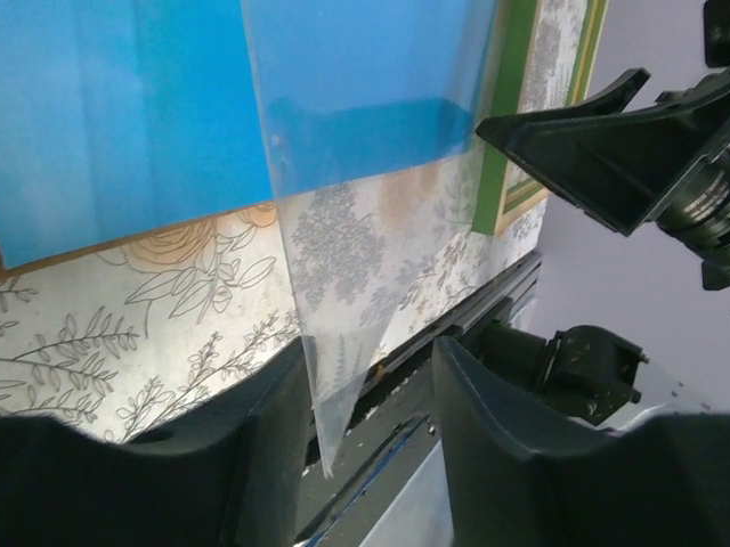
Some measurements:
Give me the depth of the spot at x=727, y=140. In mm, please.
Maybe 231 millimetres.

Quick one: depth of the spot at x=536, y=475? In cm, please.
Close to 4.9 centimetres.

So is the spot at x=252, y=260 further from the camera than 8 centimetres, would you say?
yes

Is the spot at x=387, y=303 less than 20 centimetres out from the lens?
no

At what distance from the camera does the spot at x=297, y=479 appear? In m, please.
Roughly 0.110 metres.

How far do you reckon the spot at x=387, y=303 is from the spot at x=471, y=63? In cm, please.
They're about 16.0 centimetres apart.

